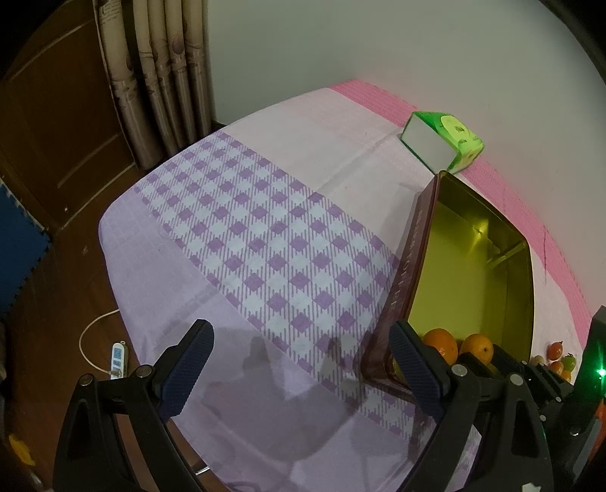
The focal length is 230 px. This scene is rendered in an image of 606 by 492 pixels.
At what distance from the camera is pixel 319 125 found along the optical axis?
0.989 feet

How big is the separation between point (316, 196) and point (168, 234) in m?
0.153

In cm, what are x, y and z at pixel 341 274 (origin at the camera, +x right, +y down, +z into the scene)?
(3.4, 1.5, 20.1)

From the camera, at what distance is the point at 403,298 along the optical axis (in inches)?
6.28

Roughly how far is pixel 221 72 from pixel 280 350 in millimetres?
1002

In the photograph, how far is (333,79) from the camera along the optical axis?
48.0 cm

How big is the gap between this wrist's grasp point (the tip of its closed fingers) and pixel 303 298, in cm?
5.8

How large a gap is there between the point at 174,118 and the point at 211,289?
0.952 m

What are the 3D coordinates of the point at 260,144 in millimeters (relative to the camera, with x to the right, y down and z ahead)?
(-52, -142, 265)

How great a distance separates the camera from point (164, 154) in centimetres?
85.9

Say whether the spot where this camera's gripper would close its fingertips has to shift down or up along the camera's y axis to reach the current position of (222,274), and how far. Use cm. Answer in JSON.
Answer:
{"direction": "up", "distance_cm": 2.0}

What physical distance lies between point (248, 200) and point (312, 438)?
0.223 meters

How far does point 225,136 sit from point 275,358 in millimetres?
271

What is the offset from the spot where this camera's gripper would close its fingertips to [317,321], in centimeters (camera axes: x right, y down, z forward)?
(1.3, 1.6, 5.1)

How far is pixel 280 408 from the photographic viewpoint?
0.489ft

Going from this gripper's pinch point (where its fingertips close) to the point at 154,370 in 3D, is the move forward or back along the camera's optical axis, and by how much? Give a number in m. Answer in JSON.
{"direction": "back", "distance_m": 0.064}

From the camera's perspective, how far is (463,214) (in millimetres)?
253

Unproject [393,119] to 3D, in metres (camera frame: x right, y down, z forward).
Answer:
(0.168, -0.252, 0.350)

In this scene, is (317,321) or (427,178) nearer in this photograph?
(317,321)

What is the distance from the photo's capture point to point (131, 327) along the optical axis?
15.5cm

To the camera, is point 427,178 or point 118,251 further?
point 427,178

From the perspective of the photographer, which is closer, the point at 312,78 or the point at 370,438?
the point at 370,438

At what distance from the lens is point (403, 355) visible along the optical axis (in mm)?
92

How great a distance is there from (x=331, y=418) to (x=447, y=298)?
16.2 cm

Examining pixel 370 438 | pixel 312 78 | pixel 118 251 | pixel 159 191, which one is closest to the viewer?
pixel 370 438

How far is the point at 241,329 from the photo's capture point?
0.562 ft

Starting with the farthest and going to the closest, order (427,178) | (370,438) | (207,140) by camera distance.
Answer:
(427,178)
(207,140)
(370,438)
